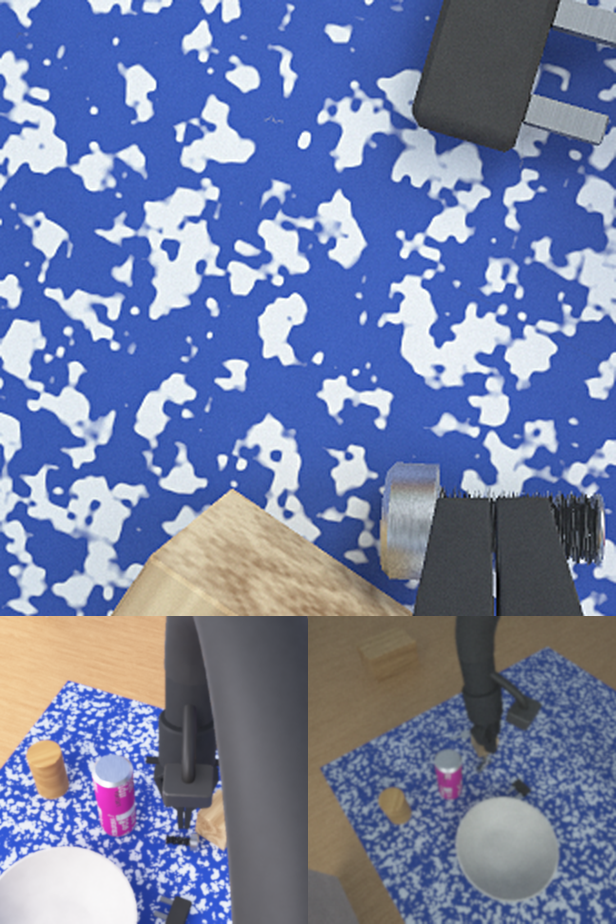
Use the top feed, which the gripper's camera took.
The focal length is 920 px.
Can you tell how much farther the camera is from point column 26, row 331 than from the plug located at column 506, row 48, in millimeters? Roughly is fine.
Around 38 millimetres
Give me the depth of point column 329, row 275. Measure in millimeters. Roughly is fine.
Around 216 millimetres
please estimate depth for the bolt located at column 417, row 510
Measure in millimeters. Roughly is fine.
Around 190 millimetres
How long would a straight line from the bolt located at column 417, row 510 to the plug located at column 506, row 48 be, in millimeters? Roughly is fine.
Around 100 millimetres
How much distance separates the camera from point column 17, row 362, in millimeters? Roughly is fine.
Around 232 millimetres
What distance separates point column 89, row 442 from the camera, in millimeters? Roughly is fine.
Around 229 millimetres
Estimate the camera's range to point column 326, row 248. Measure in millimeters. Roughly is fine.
Around 216 millimetres
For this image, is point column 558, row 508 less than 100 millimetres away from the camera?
Nope
